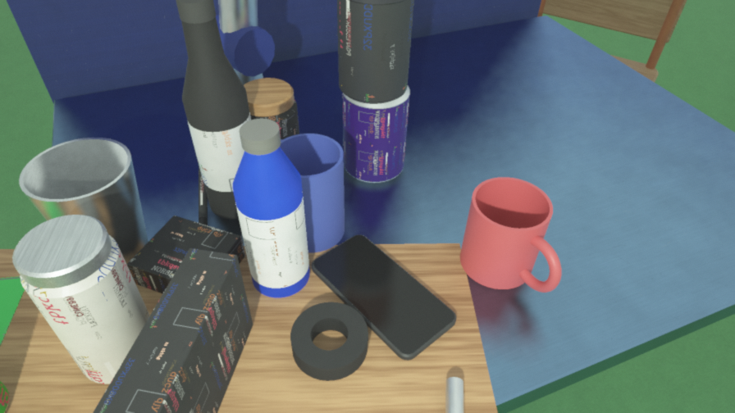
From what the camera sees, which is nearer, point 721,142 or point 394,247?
point 394,247

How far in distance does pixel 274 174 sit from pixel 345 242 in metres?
0.152

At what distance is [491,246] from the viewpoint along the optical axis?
0.467m

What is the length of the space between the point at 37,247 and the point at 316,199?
224mm

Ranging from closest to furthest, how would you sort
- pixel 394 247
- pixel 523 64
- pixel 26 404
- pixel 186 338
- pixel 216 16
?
pixel 186 338
pixel 26 404
pixel 394 247
pixel 216 16
pixel 523 64

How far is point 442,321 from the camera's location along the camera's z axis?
46.2 cm

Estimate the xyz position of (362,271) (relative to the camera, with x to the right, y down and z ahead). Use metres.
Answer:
(-0.005, 0.064, 0.503)

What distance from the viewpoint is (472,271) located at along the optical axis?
50.4 centimetres

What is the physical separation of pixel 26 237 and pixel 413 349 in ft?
0.993

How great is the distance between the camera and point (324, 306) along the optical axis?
459mm

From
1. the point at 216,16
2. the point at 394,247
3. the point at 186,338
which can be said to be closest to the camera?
the point at 186,338

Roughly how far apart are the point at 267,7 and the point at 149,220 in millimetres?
418

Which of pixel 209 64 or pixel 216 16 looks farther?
pixel 216 16

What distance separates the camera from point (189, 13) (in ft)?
1.397

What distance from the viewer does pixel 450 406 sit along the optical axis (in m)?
0.399

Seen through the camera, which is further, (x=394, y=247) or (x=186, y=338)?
(x=394, y=247)

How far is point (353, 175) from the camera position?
24.16 inches

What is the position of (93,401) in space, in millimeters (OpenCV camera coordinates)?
(-219, 155, 411)

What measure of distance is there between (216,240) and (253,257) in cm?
6.2

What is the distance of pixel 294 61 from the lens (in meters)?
0.834

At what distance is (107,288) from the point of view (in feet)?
1.175

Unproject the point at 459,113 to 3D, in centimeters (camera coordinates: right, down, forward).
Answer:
(13.1, -13.2, 73.0)

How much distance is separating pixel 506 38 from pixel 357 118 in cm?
48.1
